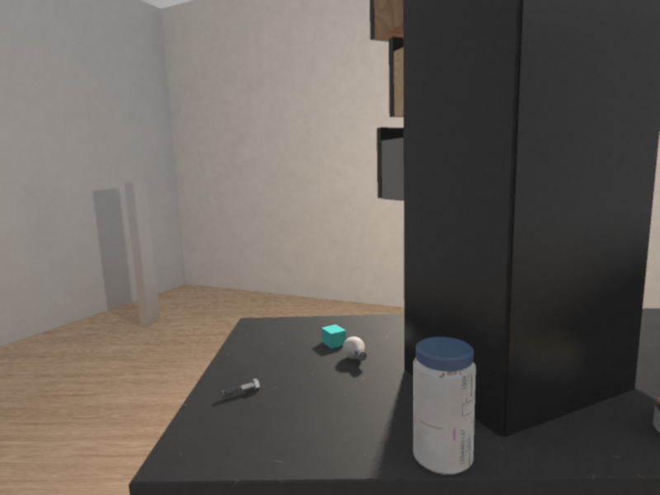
Operator: Tell me if the bolt at (242, 388) is nearer to the camera than 100 cm.
(A) No (B) Yes
Robot: (B)
Operator: Find the distance between the bulb at (355, 349) and the camera.
(A) 46.7 cm (B) 73.9 cm
Robot: (B)
Operator: What's the range from the camera to the jar at (444, 404)?
(A) 44.9 cm (B) 24.6 cm (C) 82.1 cm
Robot: (A)
Operator: Does the block at (333, 336) appear closer to the camera than the point at (192, 420) in this picture?
(A) No (B) Yes
Robot: (A)
Operator: Determine whether the point at (558, 162) is positioned at a distance of less than 20 cm from the camera.
(A) Yes (B) No
Robot: (B)
